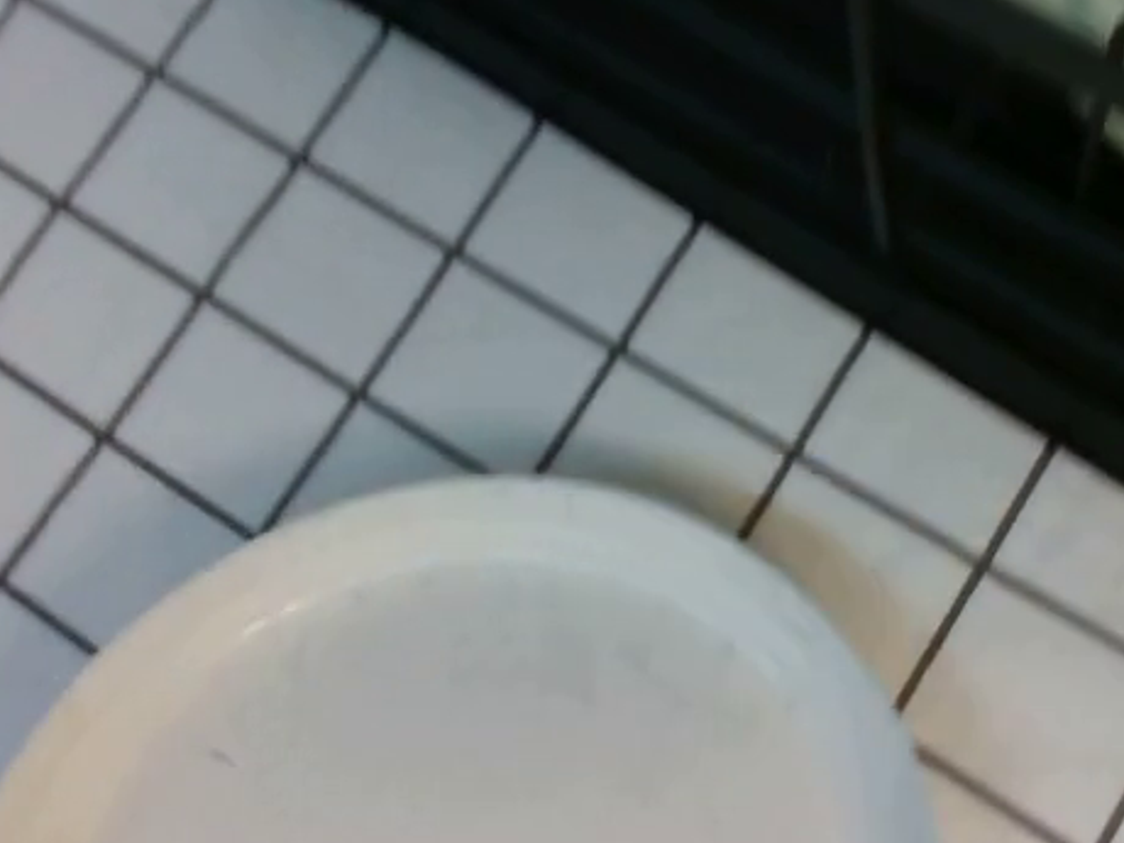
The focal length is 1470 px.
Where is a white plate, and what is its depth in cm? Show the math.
Location: (472, 739)
Edge pixels: (32, 740), (905, 740)
Span in the image = 905 - 32 = 873 px
Actual span ≈ 19.5 cm
Depth = focal length · actual span / span in the image = 1470 · 19.5 / 873 = 32.8 cm
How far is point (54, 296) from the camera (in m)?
0.40
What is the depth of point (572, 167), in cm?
38.4
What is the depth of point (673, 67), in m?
0.37
